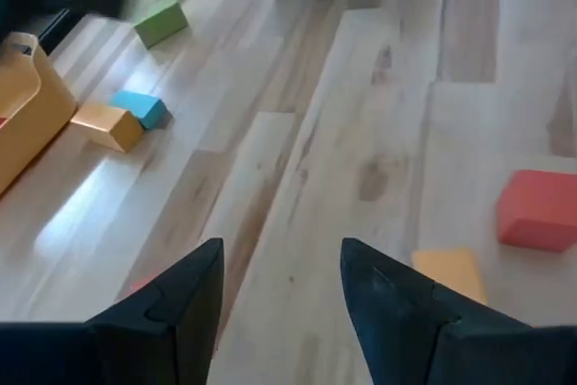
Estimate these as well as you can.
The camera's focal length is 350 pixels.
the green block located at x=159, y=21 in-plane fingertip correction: 0.123 metres left; 0.109 metres up.
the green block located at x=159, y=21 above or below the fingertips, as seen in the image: Above.
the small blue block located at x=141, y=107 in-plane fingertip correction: 0.120 metres left; 0.022 metres up.
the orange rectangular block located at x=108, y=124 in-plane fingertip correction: 0.142 metres left; 0.010 metres up.
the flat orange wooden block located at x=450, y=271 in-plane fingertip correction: 0.092 metres right; 0.043 metres down.
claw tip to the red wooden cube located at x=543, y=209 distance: 0.145 metres.
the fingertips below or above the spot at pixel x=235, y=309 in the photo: Above.
